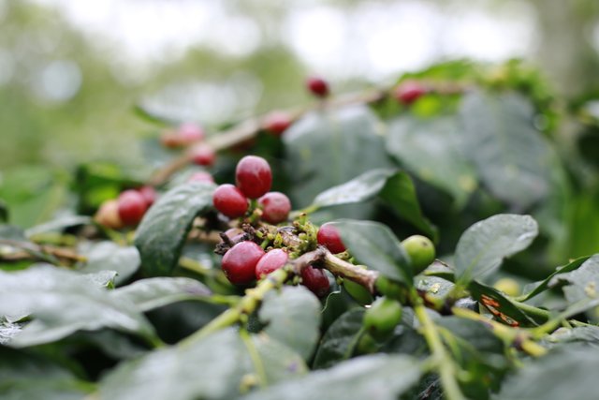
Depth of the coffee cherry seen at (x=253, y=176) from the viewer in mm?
It's about 274 mm away.

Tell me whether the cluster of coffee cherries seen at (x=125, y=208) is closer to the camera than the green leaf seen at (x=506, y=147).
Yes.

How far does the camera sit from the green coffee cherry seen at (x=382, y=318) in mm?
Somewhere near 213 mm.

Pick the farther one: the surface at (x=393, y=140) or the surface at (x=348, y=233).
The surface at (x=393, y=140), it's more distant.

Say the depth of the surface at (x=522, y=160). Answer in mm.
Approximately 439 mm.

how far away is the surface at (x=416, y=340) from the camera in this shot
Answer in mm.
222 mm or so.

